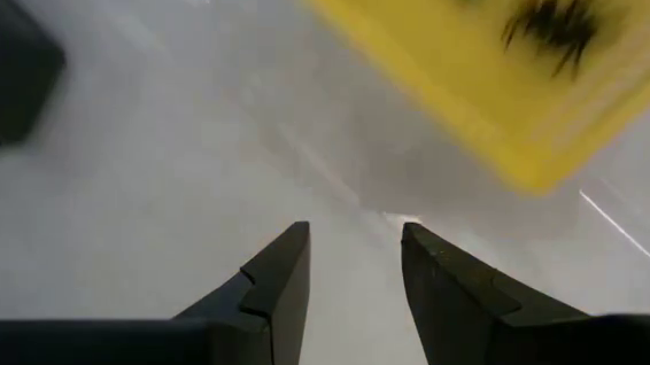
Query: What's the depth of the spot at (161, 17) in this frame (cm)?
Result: ~22.7 cm
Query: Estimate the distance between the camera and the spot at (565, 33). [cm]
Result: ~15.4 cm
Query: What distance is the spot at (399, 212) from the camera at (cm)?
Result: ~19.2 cm
